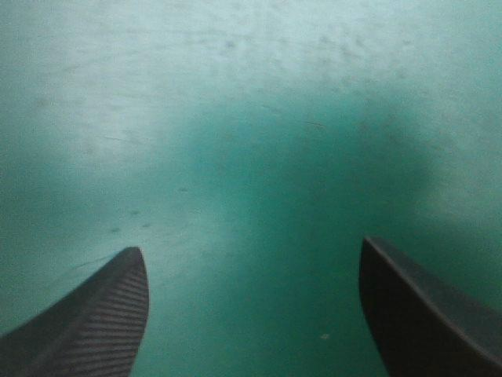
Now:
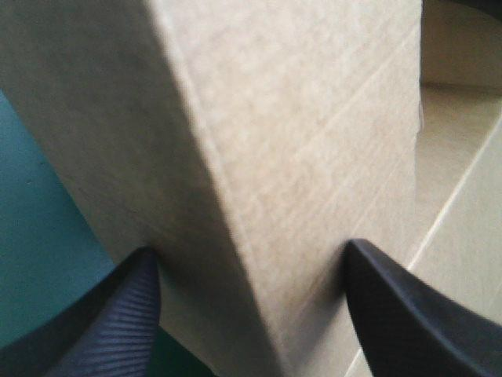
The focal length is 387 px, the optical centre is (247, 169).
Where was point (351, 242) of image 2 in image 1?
on the gripper
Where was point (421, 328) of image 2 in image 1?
on the gripper
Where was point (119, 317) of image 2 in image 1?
on the gripper
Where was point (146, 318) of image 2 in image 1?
on the gripper
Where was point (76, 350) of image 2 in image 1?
on the gripper
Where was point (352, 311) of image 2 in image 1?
on the gripper
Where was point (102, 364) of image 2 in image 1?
on the gripper
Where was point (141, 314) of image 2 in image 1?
on the gripper
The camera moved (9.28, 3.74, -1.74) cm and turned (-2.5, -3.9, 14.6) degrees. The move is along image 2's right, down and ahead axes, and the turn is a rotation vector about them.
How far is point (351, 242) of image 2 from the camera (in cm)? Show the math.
Match in image 1: it moves with the camera, so can't triangulate
Depth by eye ~ 11.4 cm
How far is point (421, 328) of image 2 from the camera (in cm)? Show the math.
Match in image 1: it moves with the camera, so can't triangulate
Depth by eye ~ 7.2 cm
